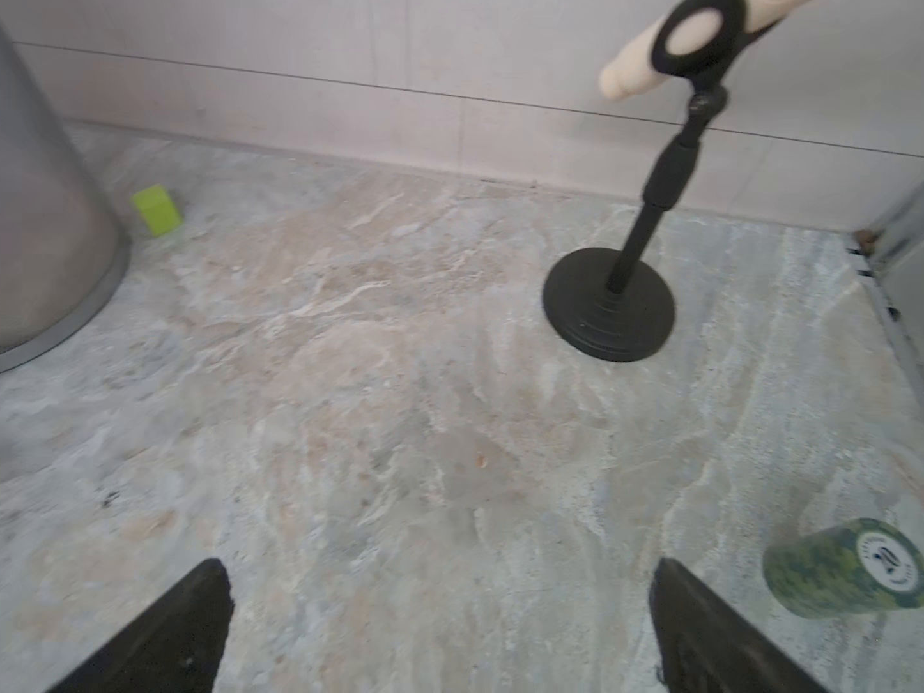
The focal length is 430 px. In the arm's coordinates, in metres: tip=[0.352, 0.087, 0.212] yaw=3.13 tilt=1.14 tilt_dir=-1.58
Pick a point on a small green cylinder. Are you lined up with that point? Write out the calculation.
Small green cylinder: at (848, 571)
Spot straight below the gripper: (431, 654)
Error right in the image ≈ 0.216 m
Error up in the image ≈ 0.032 m
Image right, in the arm's axes = (cos(yaw), sin(yaw)) = (cos(3.13), sin(3.13)) = (-1.000, 0.012)
Image up, in the arm's axes = (-sin(yaw), cos(yaw)) = (-0.012, -1.000)
Move = error right · image right + error up · image up = 0.216 · (-1.000, 0.012) + 0.032 · (-0.012, -1.000) = (-0.216, -0.029) m
New position = tip + move = (0.352, 0.087) + (-0.216, -0.029) = (0.136, 0.058) m
Distance to move = √((-0.216)² + (-0.029)²) = 0.218 m
Lined up (within 0.02 m)? 0.218 ≥ 0.02, so no
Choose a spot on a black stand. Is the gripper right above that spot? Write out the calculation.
Black stand: at (607, 310)
Spot straight below the gripper: (431, 654)
Error right in the image ≈ 0.149 m
Error up in the image ≈ 0.230 m
Image right, in the arm's axes = (cos(yaw), sin(yaw)) = (cos(3.13), sin(3.13)) = (-1.000, 0.012)
Image up, in the arm's axes = (-sin(yaw), cos(yaw)) = (-0.012, -1.000)
Move = error right · image right + error up · image up = 0.149 · (-1.000, 0.012) + 0.230 · (-0.012, -1.000) = (-0.152, -0.228) m
New position = tip + move = (0.352, 0.087) + (-0.152, -0.228) = (0.200, -0.141) m
Distance to move = √((-0.152)² + (-0.228)²) = 0.274 m
Lined up (within 0.02 m)? 0.274 ≥ 0.02, so no
